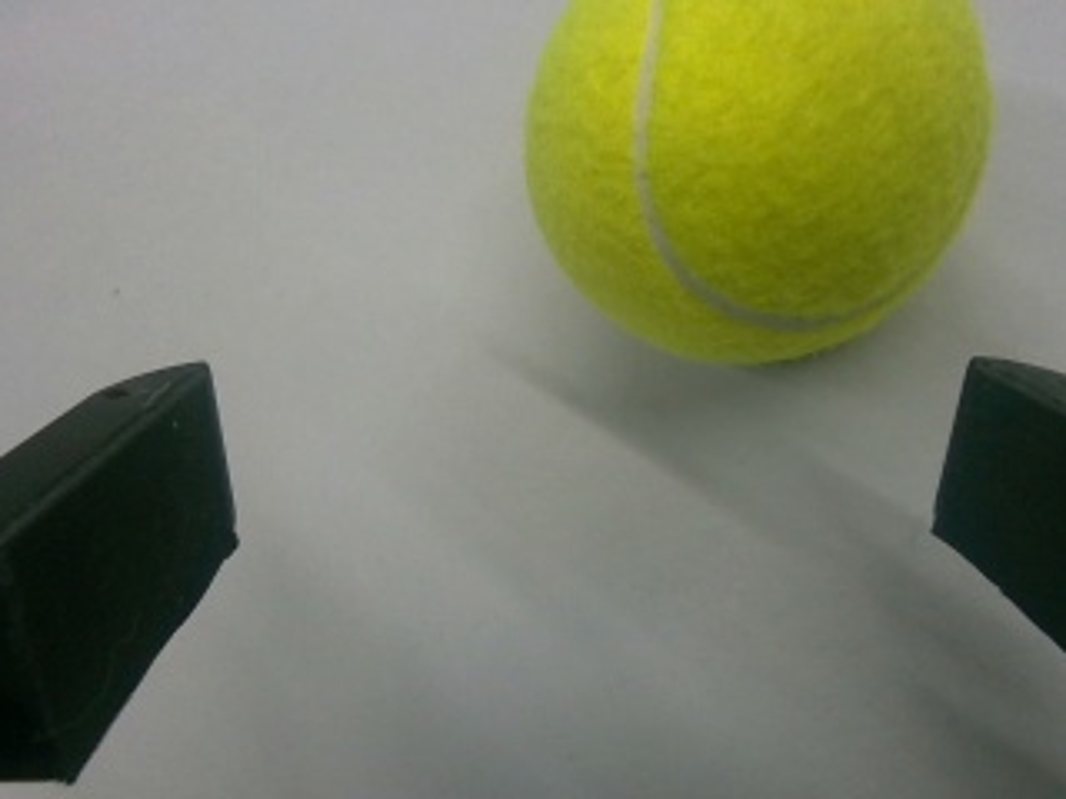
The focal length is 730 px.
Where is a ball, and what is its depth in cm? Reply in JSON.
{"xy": [754, 164], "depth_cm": 8.1}
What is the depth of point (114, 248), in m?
0.190
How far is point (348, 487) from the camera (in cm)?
14.2
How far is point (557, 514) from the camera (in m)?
0.129
